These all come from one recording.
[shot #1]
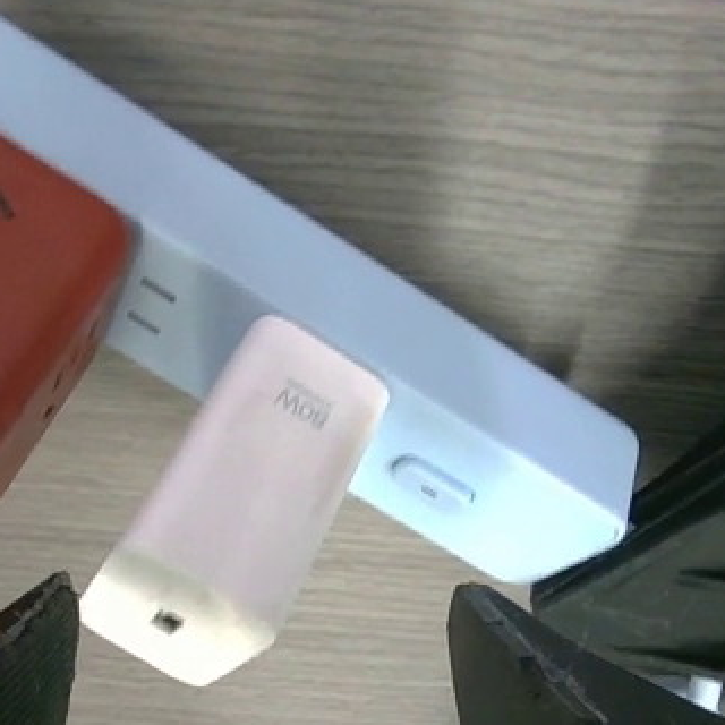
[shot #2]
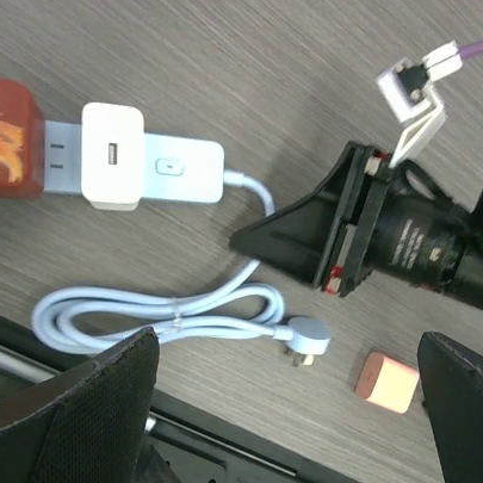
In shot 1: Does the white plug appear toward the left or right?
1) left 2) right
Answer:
1)
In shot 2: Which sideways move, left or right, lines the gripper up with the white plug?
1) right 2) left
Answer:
2)
